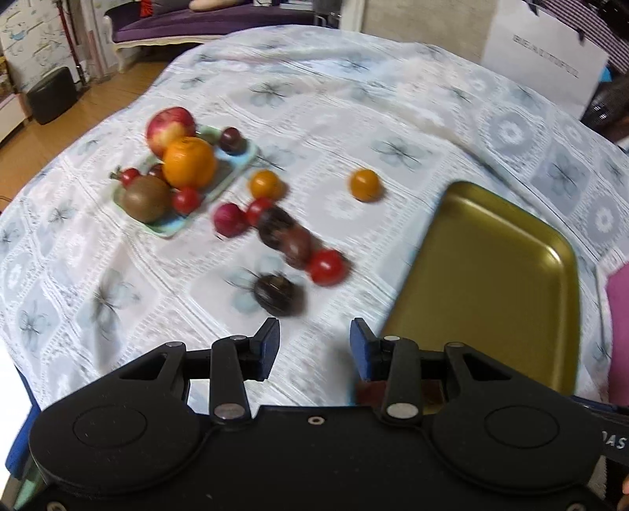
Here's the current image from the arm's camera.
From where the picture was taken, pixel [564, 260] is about 29 cm away.
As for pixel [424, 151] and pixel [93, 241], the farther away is pixel [424, 151].
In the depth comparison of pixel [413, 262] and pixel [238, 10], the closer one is pixel [413, 262].
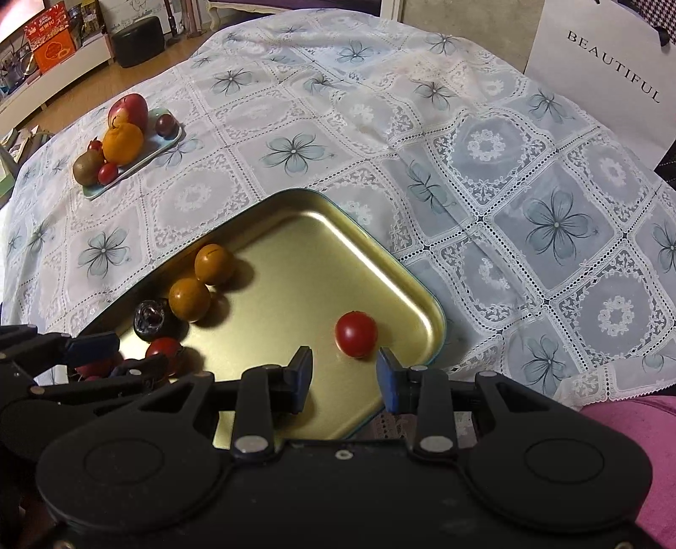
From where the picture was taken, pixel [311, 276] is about 28 cm away.
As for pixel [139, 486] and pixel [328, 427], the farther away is pixel [328, 427].
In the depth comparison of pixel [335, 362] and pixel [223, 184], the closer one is pixel [335, 362].
